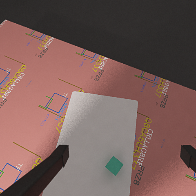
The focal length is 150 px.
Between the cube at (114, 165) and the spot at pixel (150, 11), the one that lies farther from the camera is the spot at pixel (150, 11).
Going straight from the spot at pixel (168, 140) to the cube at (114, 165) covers 17.4 cm.
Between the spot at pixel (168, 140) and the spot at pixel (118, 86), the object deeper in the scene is the spot at pixel (118, 86).
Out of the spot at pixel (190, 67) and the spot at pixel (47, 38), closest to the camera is the spot at pixel (47, 38).
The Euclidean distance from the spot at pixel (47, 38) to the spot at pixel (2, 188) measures 50.9 cm.
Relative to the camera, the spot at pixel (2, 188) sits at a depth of 40.3 cm.
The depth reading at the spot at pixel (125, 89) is 49.5 cm.
